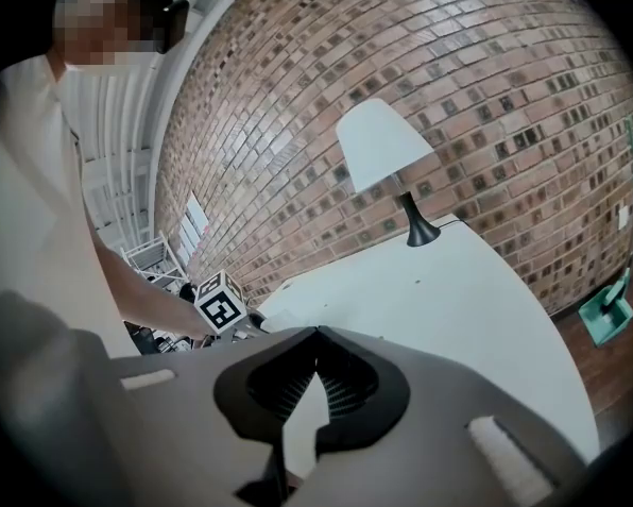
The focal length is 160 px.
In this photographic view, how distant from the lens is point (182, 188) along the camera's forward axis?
41.16 inches

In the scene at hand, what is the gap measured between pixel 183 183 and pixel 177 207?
346 millimetres

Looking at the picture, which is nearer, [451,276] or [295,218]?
[451,276]

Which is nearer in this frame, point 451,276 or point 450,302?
point 450,302

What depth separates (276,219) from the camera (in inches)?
28.74

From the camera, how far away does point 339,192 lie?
1.801ft

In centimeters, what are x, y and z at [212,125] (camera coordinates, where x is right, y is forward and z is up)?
(-58.1, 65.1, 70.8)

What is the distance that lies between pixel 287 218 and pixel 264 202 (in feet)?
0.47

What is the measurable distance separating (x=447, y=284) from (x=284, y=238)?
67.4 cm

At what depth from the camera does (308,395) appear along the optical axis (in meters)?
0.18

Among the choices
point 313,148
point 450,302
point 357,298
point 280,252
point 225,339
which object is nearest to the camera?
point 450,302

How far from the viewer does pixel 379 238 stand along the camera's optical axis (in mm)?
556

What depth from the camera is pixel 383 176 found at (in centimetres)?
28.9

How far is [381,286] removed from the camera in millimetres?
328

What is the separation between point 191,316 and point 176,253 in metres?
2.27

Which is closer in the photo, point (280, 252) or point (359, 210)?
point (359, 210)

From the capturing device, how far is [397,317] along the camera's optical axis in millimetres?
226

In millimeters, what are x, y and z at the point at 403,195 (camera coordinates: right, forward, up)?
(223, 367, 149)

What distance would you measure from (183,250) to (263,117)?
5.824 ft

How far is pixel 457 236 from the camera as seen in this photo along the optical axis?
11.65 inches

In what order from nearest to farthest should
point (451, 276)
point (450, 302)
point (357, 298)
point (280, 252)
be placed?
point (450, 302) < point (451, 276) < point (357, 298) < point (280, 252)

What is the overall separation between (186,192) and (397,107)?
4.825 ft

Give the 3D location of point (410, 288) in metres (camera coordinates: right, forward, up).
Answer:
(0.171, 0.264, -0.065)
